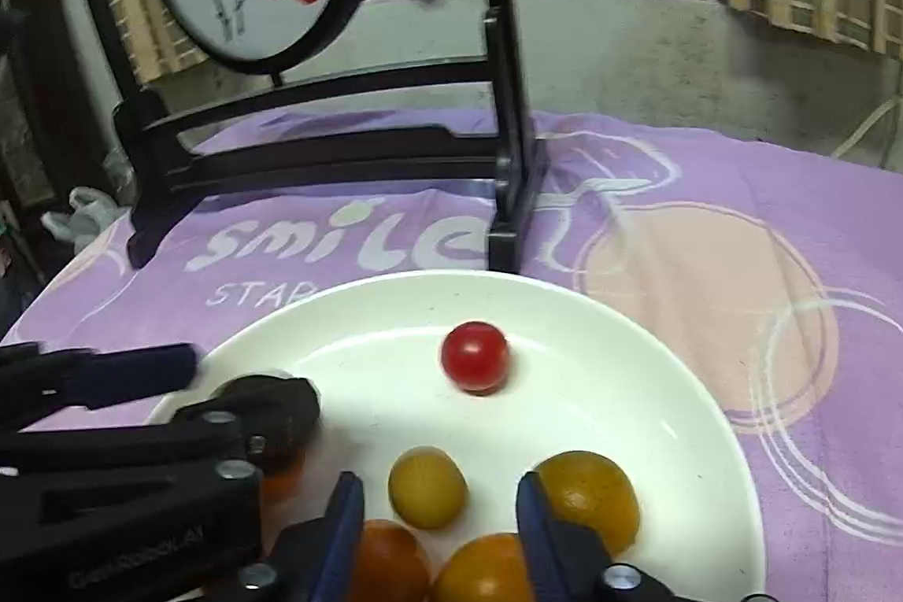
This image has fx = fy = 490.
How should the red tomato at [475, 349] be displaced, using the camera's left/right, up/down and forward/back directions, so that it sits where the yellow-green fruit at [427, 488] is? Roughly is fine.
=> 19 mm left, 49 mm down, 40 mm back
Is the red tomato at [475, 349] less wide than 10 mm? (Y/N)
=> N
